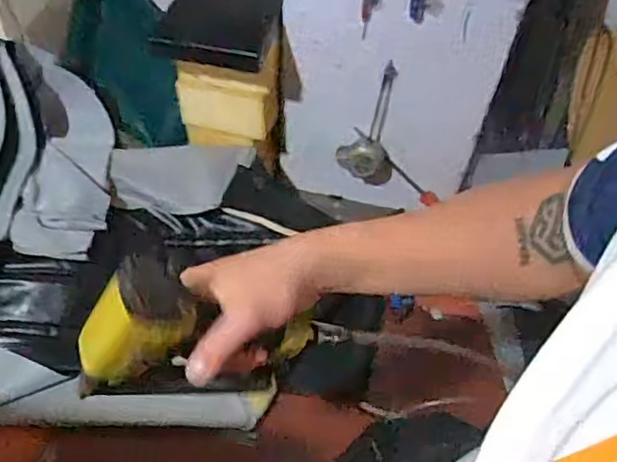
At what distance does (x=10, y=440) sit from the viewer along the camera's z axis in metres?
0.840

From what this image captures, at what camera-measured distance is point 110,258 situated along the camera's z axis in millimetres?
1020

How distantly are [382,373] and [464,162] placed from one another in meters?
0.384

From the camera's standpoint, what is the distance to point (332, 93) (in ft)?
3.345

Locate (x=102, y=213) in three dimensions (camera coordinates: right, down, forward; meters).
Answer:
(-0.332, -0.026, 0.992)

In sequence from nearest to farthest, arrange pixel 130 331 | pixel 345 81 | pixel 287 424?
pixel 130 331 < pixel 287 424 < pixel 345 81

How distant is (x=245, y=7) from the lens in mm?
1147

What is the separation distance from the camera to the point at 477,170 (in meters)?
1.081

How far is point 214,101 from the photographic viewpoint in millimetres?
1020

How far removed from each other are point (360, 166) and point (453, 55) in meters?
0.222

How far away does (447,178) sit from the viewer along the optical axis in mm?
1108

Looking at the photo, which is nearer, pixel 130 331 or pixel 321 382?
pixel 130 331

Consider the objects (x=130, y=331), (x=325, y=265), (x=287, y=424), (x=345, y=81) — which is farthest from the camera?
(x=345, y=81)

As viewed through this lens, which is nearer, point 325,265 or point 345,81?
point 325,265

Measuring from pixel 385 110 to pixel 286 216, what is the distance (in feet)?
0.780

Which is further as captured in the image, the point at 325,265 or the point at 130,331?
the point at 325,265

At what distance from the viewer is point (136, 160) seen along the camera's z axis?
1.073 meters

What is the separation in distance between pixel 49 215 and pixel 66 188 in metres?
0.066

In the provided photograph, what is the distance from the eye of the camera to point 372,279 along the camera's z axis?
48.4 cm

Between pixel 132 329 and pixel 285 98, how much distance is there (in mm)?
725

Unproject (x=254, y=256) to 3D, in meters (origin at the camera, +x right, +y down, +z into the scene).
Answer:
(-0.041, 0.020, 0.465)

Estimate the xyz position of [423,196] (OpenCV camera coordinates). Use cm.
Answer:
(19.5, -5.2, 112.4)

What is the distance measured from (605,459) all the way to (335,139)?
847 millimetres
